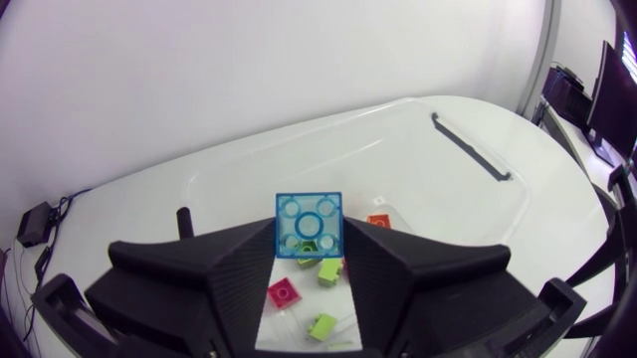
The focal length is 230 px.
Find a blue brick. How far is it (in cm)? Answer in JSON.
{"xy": [309, 226], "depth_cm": 10.2}
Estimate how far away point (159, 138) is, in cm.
42.5
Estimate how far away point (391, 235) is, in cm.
6.7
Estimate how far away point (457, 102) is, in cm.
59.3
